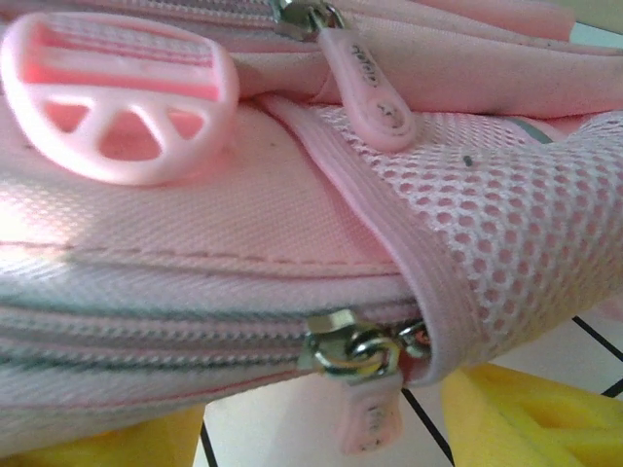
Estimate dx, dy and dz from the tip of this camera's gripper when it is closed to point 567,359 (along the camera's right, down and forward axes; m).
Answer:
(0.127, 0.027, 0.099)

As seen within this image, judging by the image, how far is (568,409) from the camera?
0.07 meters

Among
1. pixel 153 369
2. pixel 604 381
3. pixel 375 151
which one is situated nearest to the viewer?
pixel 153 369

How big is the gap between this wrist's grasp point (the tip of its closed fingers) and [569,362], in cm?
16.3

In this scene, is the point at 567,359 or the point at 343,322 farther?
the point at 567,359

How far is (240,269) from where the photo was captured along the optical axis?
2.52 inches

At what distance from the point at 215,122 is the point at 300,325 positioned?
40 millimetres

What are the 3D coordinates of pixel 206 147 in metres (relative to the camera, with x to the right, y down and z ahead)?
(-0.019, -0.016, 0.070)

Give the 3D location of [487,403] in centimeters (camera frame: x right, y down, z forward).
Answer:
(3.1, 3.0, 6.8)

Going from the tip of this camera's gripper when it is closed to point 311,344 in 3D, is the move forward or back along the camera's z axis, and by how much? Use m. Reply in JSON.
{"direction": "back", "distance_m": 0.027}

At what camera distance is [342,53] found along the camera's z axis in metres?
0.09

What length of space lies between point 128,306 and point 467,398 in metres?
0.07

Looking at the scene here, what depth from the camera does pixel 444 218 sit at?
0.08 metres

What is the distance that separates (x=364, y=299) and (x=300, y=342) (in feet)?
0.05

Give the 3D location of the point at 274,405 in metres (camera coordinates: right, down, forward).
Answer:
(-0.019, 0.087, 0.199)

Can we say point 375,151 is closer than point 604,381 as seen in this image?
Yes

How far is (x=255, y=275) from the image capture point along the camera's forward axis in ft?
0.21

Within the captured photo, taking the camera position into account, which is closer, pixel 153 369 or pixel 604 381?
pixel 153 369

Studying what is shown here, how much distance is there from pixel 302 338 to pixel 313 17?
0.08 m

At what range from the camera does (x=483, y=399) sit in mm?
69

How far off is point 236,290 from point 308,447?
15.2 cm

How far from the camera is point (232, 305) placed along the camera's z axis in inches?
2.44

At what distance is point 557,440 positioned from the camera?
0.187ft

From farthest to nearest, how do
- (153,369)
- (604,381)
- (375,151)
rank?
(604,381), (375,151), (153,369)

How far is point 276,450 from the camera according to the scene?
0.18 meters

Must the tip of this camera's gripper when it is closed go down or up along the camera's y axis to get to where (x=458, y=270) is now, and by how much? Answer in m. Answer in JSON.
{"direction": "up", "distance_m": 0.028}

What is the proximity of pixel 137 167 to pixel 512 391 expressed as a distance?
78 mm
